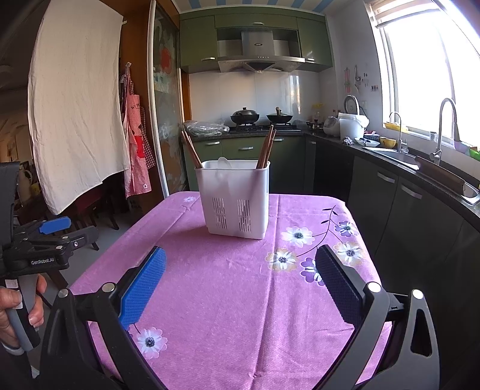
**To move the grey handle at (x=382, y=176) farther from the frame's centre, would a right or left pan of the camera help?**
left

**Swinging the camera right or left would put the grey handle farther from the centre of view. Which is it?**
left

